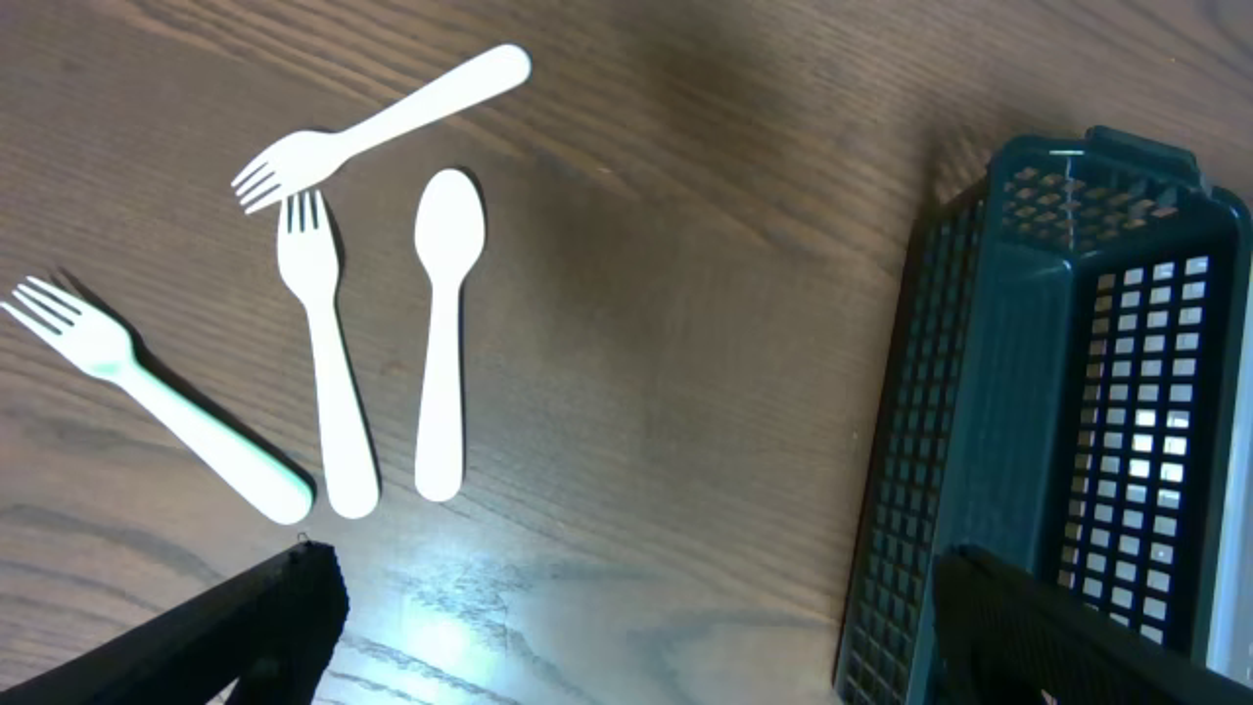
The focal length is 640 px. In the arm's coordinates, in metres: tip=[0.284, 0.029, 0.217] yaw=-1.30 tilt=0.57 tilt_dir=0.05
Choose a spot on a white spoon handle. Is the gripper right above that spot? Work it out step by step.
White spoon handle: pixel (441, 431)
Spot straight below the gripper: (562, 465)
Offset right in the picture ~ -0.060 m
Offset up in the picture ~ 0.017 m
Picture right, in the arm's axes = (cos(yaw), sin(yaw)) = (cos(-1.30), sin(-1.30)) = (0.267, -0.964)
Picture up, in the arm's axes = (-sin(yaw), cos(yaw)) = (0.964, 0.267)
Move = offset right * picture right + offset up * picture up = -0.060 * (0.267, -0.964) + 0.017 * (0.964, 0.267) = (0.000, 0.062) m
Goal = tip + move = (0.284, 0.029) + (0.000, 0.062) = (0.284, 0.091) m
Distance to move = sqrt(0.000**2 + 0.062**2) = 0.062 m
Lined up (within 0.02 m)? 0.062 >= 0.02, so no
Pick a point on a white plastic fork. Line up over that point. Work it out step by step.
White plastic fork: pixel (306, 237)
Spot straight below the gripper: (562, 465)
Offset right in the picture ~ -0.127 m
Offset up in the picture ~ 0.110 m
Picture right, in the arm's axes = (cos(yaw), sin(yaw)) = (cos(-1.30), sin(-1.30)) = (0.267, -0.964)
Picture up, in the arm's axes = (-sin(yaw), cos(yaw)) = (0.964, 0.267)
Move = offset right * picture right + offset up * picture up = -0.127 * (0.267, -0.964) + 0.110 * (0.964, 0.267) = (0.072, 0.152) m
Goal = tip + move = (0.284, 0.029) + (0.072, 0.152) = (0.356, 0.181) m
Distance to move = sqrt(0.072**2 + 0.152**2) = 0.168 m
Already lined up (within 0.02 m)? 0.168 >= 0.02, so no
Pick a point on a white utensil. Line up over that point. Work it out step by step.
White utensil: pixel (81, 331)
Spot straight below the gripper: (562, 465)
Offset right in the picture ~ -0.227 m
Offset up in the picture ~ 0.061 m
Picture right, in the arm's axes = (cos(yaw), sin(yaw)) = (cos(-1.30), sin(-1.30)) = (0.267, -0.964)
Picture up, in the arm's axes = (-sin(yaw), cos(yaw)) = (0.964, 0.267)
Move = offset right * picture right + offset up * picture up = -0.227 * (0.267, -0.964) + 0.061 * (0.964, 0.267) = (-0.002, 0.235) m
Goal = tip + move = (0.284, 0.029) + (-0.002, 0.235) = (0.282, 0.264) m
Distance to move = sqrt((-0.002)**2 + 0.235**2) = 0.235 m
Already lined up (within 0.02 m)? 0.235 >= 0.02, so no
